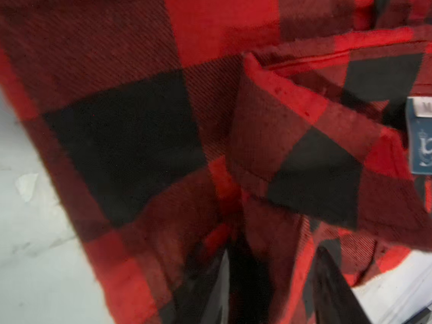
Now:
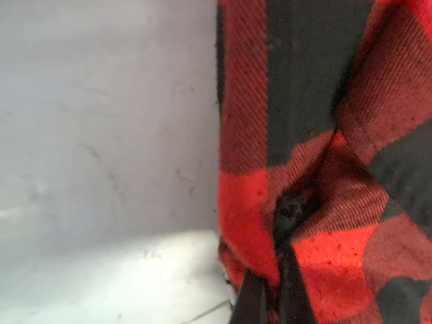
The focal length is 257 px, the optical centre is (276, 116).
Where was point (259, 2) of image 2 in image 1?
moved
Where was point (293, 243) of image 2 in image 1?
moved
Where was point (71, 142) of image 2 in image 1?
out of view
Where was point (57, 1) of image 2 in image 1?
out of view
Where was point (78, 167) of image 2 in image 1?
out of view
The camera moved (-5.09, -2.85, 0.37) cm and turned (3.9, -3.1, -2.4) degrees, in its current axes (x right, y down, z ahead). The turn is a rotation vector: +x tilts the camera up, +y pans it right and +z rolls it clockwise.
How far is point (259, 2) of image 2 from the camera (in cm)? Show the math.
In image 1: it moved, so can't triangulate
Estimated depth ≈ 5.7 cm
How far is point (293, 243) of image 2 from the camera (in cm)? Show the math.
In image 1: it moved, so can't triangulate
Estimated depth ≈ 7.9 cm
